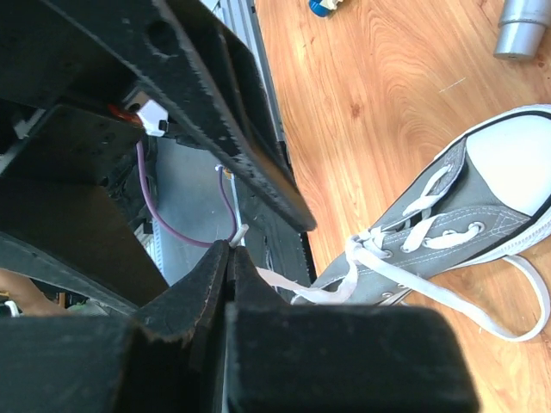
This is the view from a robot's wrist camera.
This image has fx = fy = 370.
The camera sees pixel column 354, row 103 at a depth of 0.41 m.
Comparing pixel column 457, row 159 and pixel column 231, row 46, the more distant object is pixel column 457, row 159.
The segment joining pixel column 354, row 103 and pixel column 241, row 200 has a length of 0.24 m.
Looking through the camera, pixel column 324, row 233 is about 0.43 m away.
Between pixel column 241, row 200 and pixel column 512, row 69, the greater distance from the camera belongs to pixel column 241, row 200.
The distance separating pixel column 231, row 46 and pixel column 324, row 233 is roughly 0.32 m.
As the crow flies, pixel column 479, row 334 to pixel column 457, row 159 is 0.14 m.
